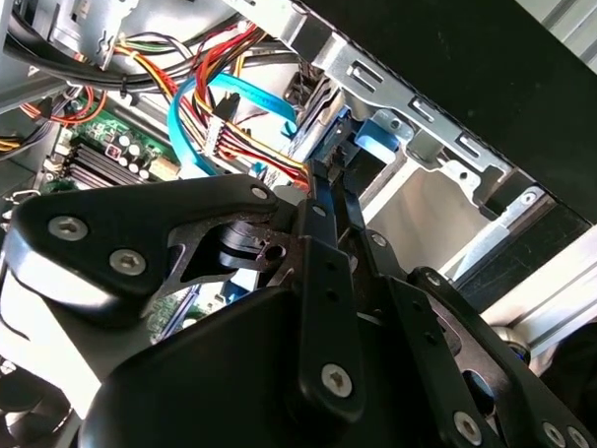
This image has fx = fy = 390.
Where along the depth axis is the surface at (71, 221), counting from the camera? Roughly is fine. About 0.07 m from the camera.
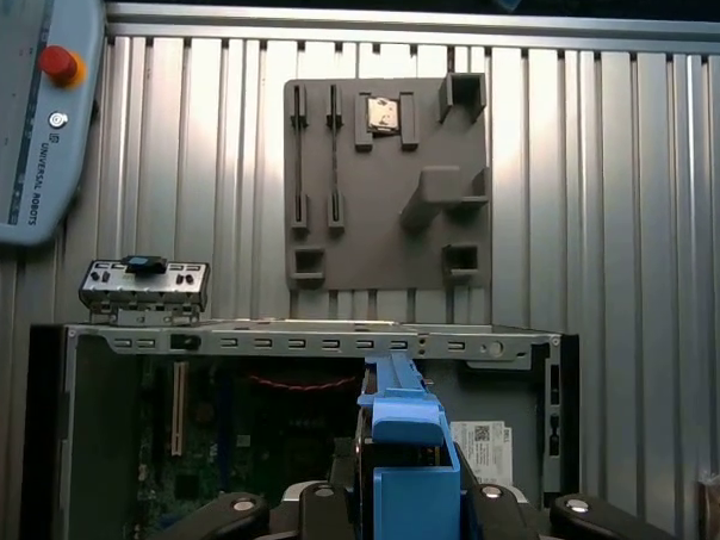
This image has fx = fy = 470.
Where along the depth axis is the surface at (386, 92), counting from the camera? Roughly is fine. About 0.49 m from the camera.
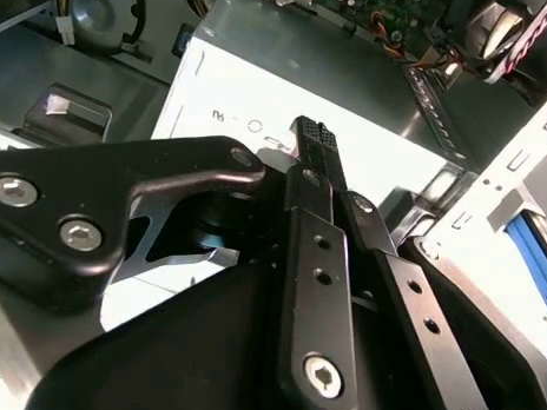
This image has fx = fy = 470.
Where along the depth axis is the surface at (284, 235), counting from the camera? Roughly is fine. About 0.10 m from the camera.
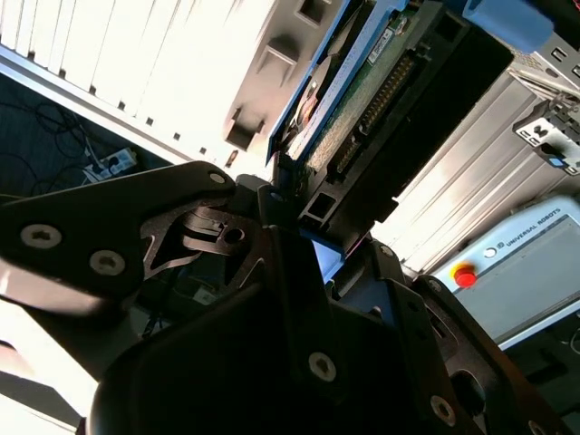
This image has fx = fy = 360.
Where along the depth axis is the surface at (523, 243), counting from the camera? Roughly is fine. About 0.51 m from the camera.
